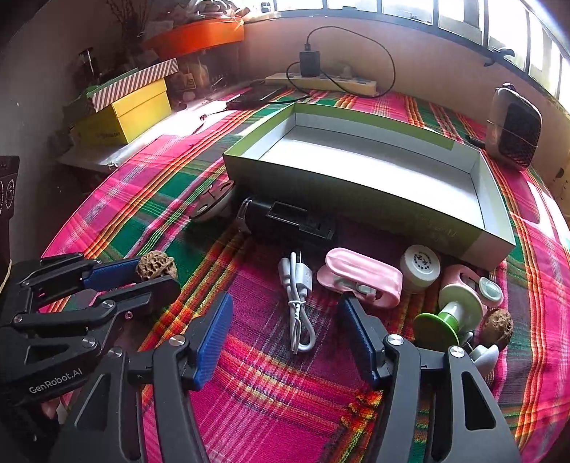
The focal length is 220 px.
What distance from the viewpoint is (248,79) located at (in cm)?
56.9

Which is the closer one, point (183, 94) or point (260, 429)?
point (260, 429)

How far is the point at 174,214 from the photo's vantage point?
7.36 inches

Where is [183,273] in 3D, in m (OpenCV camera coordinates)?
(-0.073, 0.030, 0.146)

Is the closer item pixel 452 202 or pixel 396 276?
pixel 396 276

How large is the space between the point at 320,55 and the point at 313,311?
61.5cm

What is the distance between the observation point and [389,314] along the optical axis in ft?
0.380

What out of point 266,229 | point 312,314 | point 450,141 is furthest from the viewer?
point 450,141

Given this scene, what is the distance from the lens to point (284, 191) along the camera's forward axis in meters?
0.171

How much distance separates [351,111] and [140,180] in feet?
0.897

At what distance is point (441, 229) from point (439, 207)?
0.057 m

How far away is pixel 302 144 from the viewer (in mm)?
242

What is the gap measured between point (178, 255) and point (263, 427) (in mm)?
132

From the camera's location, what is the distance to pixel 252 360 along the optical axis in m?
0.106

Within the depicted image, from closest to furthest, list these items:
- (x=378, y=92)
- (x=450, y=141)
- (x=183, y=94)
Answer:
(x=450, y=141)
(x=378, y=92)
(x=183, y=94)

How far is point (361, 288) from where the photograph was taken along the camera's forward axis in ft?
0.393

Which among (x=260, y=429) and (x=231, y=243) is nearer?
(x=260, y=429)

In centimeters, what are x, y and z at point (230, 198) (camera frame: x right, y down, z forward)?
(-4.1, -2.4, 16.3)

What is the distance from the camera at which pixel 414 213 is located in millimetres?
130

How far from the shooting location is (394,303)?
109mm

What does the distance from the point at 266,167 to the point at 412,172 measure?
15.2 centimetres

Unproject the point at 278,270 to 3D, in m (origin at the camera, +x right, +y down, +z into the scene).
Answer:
(-0.004, 0.024, 0.137)

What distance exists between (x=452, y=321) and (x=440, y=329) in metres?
0.012
